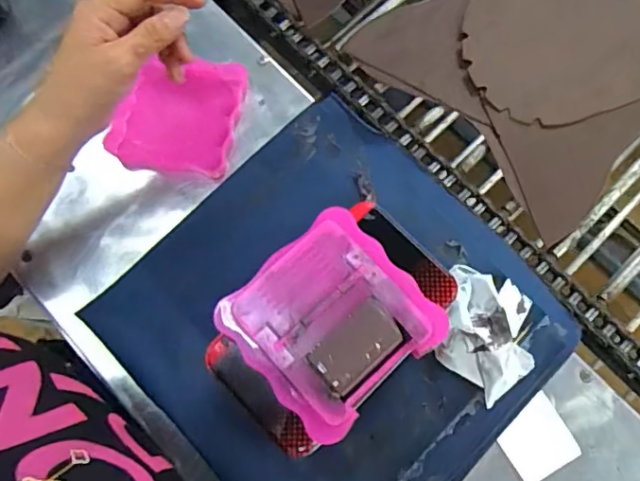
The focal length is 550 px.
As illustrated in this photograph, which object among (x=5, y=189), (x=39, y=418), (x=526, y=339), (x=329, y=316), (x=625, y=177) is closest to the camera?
(x=39, y=418)

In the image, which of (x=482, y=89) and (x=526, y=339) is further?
(x=482, y=89)

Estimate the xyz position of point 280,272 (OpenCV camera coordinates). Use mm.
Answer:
(-24, 19, 338)

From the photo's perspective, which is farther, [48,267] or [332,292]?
[48,267]

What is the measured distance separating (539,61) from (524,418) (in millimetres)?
326

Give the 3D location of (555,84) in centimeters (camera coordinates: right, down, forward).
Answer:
(22.2, -14.6, 50.9)

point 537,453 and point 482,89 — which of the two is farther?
point 482,89

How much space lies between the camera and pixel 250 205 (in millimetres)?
483

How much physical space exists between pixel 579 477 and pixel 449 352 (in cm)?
14.2

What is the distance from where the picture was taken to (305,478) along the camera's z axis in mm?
424

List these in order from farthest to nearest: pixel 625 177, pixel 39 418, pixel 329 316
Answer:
pixel 625 177 > pixel 329 316 > pixel 39 418

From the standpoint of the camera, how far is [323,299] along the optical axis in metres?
0.332

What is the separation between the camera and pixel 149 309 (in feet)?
1.519

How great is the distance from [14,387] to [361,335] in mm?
185

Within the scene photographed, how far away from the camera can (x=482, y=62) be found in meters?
0.522

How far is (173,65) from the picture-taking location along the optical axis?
0.405 metres

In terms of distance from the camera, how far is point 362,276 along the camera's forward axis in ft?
1.099

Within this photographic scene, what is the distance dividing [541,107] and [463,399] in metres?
0.279

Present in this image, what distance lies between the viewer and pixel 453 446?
43.2 cm

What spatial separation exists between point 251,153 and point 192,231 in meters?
0.088

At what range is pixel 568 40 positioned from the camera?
51.6 centimetres

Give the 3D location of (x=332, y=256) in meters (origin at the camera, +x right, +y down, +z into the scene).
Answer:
(0.008, 0.010, 0.339)

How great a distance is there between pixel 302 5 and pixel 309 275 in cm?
37.1
